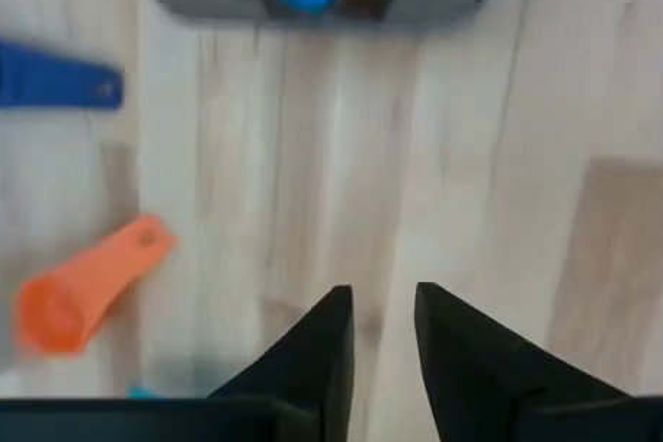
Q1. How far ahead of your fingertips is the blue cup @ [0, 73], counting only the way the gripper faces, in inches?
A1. 8.8

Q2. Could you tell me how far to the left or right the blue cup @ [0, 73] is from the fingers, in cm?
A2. 23.3 to the left

